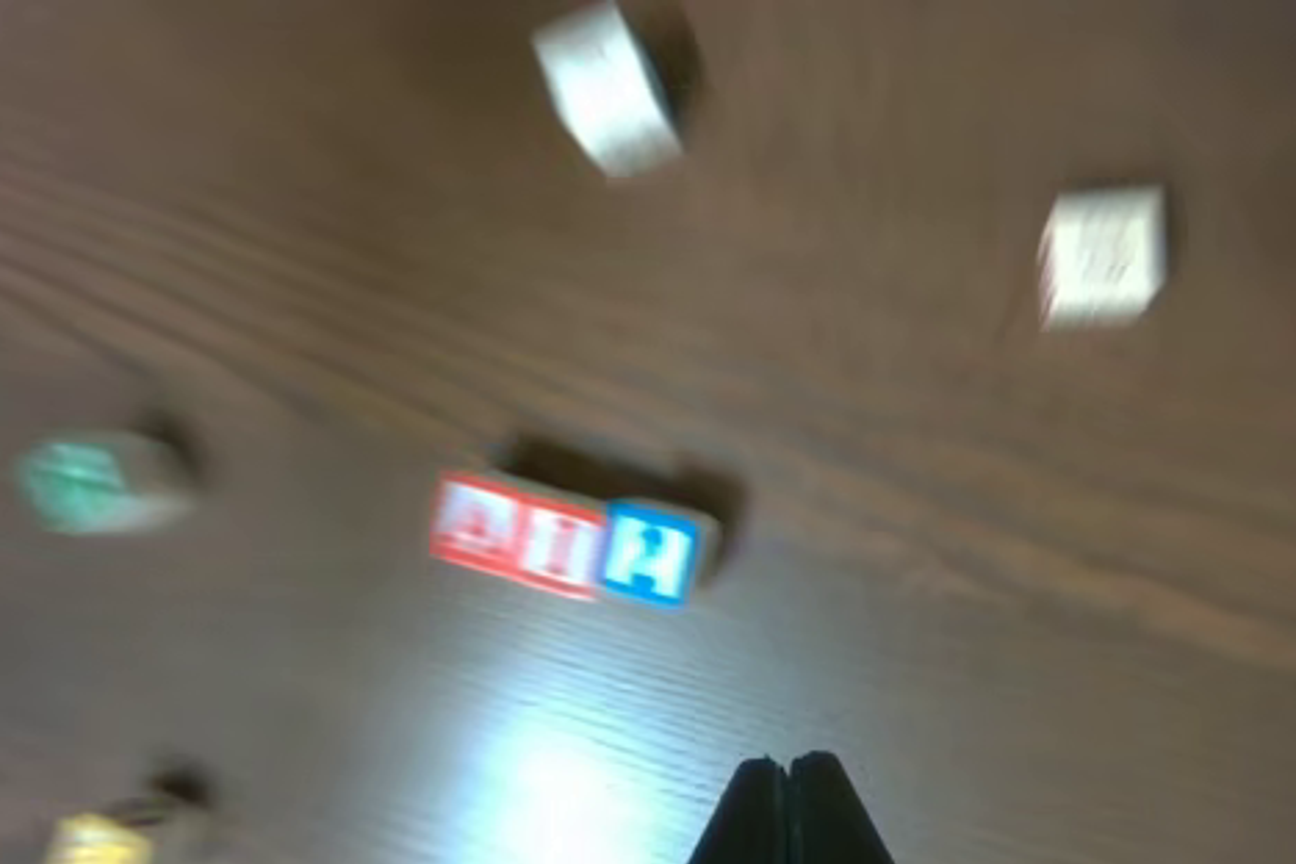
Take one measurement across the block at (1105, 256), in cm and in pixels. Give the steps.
Actual size ≈ 3.6 cm
Edge pixels: (1042, 256), (1164, 256)
Apparent size = 1164 - 1042 = 122 px
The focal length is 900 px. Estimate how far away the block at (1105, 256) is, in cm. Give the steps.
Distance = focal length × actual size / apparent size = 900 × 3.6 / 122 = 26.6 cm
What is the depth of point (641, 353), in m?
0.330
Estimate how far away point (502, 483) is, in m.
0.311
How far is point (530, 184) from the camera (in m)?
0.336
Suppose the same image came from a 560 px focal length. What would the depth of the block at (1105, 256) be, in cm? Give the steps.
Distance = focal length × actual size / apparent size = 560 × 3.6 / 122 = 16.5 cm
